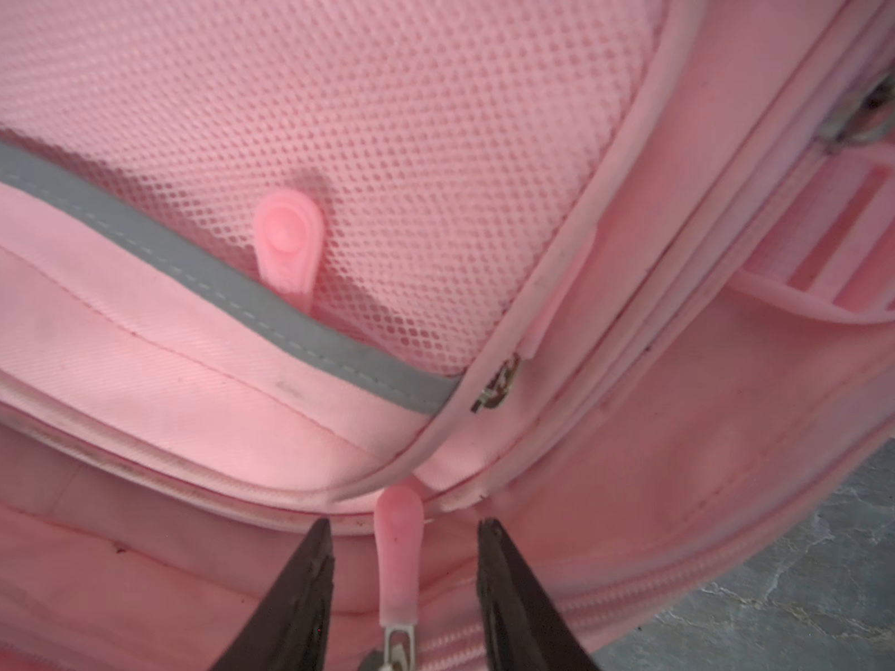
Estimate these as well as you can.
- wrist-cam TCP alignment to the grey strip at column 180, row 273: Left 47 millimeters; up 62 millimeters.
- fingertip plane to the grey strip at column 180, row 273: 13 millimeters.
